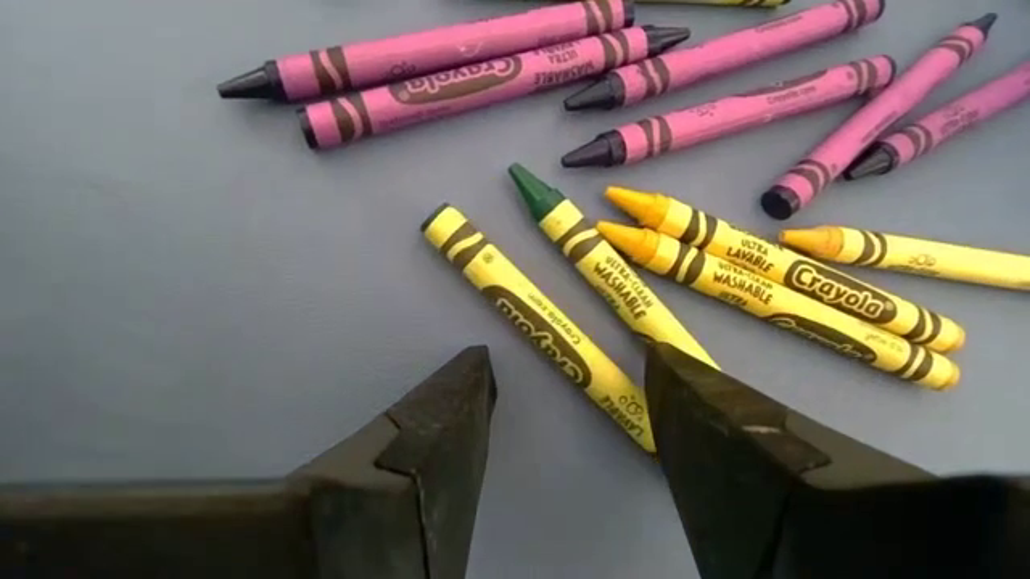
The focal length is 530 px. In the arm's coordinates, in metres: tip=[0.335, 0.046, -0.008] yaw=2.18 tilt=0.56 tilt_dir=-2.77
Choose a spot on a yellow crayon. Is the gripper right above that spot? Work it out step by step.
Yellow crayon: pixel (535, 319)
Where the gripper would land: (562, 376)
Offset right in the image ≈ -0.007 m
Offset up in the image ≈ 0.011 m
Image right, in the arm's axes = (cos(yaw), sin(yaw)) = (cos(2.18), sin(2.18)) = (-0.572, 0.820)
Image up, in the arm's axes = (-sin(yaw), cos(yaw)) = (-0.820, -0.572)
Move = offset right × image right + offset up × image up = -0.007 × (-0.572, 0.820) + 0.011 × (-0.820, -0.572) = (-0.005, -0.012) m
Goal = tip + move = (0.335, 0.046) + (-0.005, -0.012) = (0.330, 0.034) m
Length of the move = √((-0.005)² + (-0.012)²) = 0.013 m
Lined up (within 0.02 m)? 0.013 < 0.02, so yes
